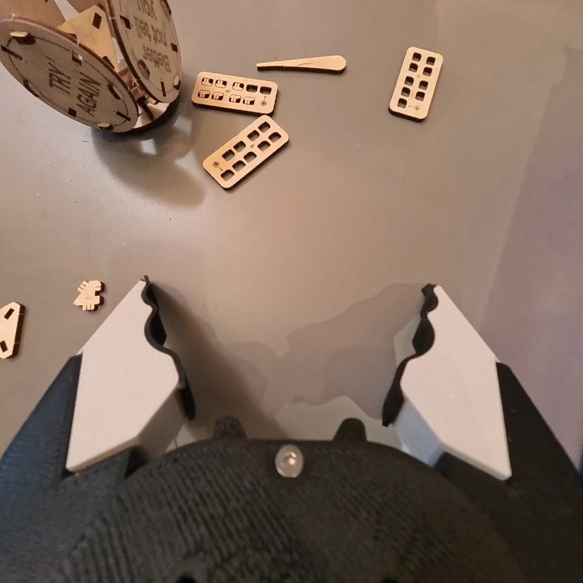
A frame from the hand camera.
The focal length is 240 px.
straight-line distance the surface at [479, 329] to the surface at [83, 86]: 9.4 inches.
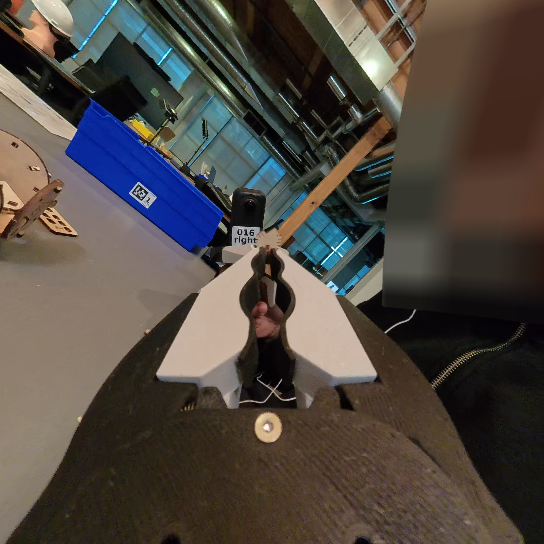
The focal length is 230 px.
straight-line distance the surface at [156, 98] to the surface at [312, 293]: 251.4 inches.
